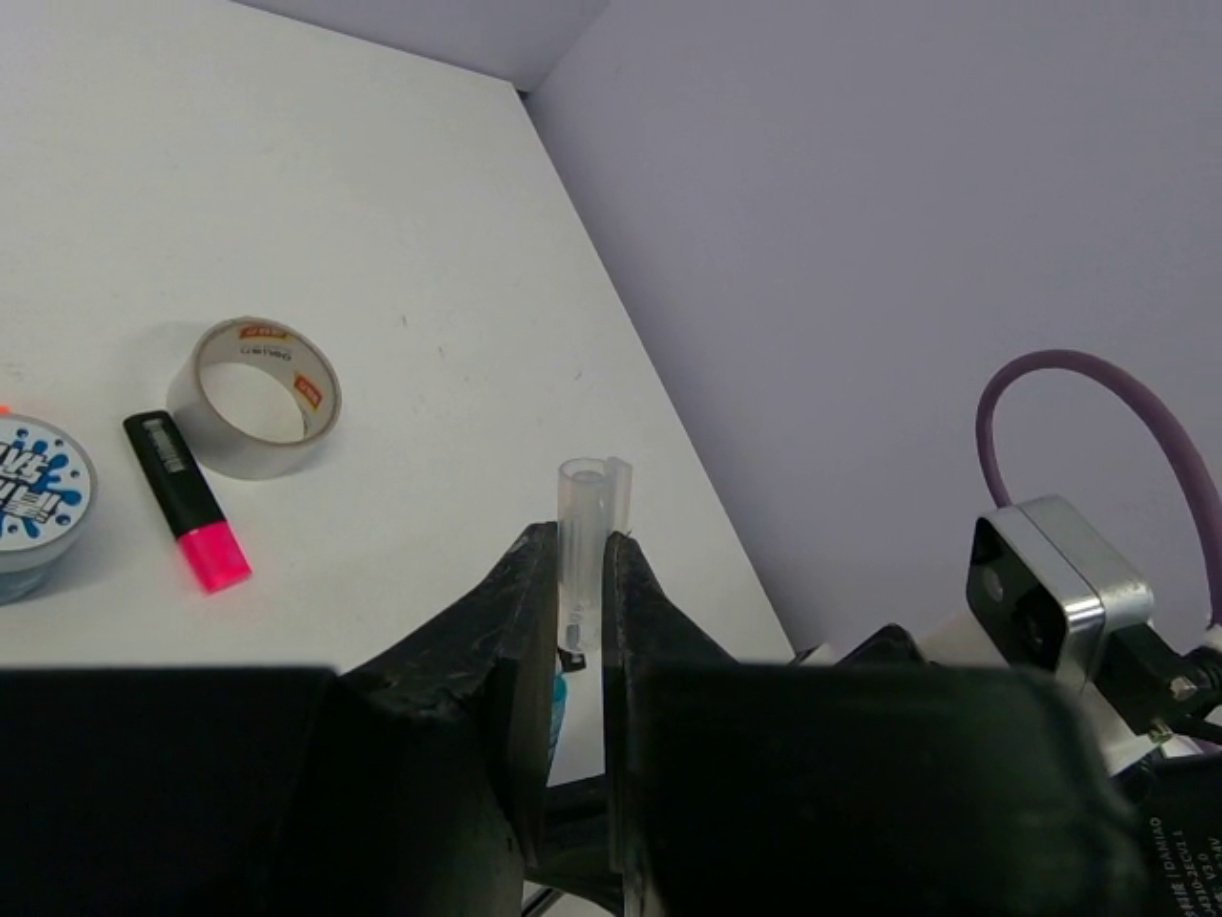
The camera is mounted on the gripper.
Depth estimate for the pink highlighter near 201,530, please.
The depth is 39.4 cm.
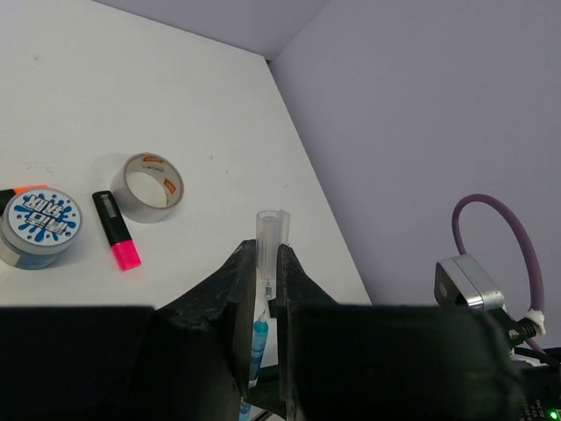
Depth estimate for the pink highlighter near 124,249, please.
The depth is 41.8 cm.
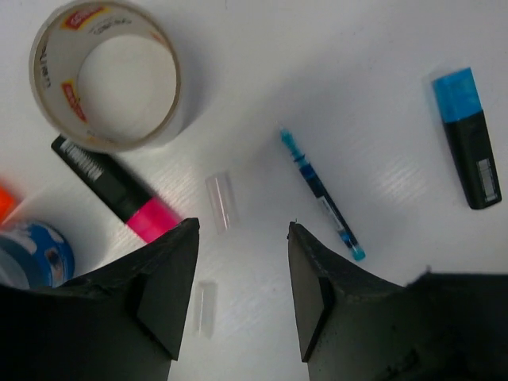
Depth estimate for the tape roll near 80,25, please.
The depth is 18.2 cm.
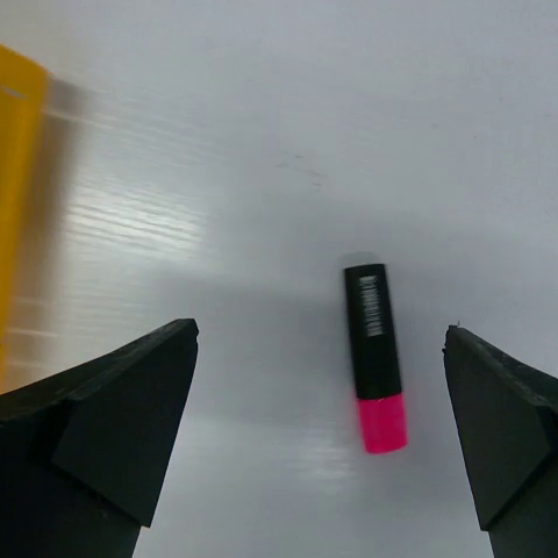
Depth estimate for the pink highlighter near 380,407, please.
The depth is 24.8 cm.
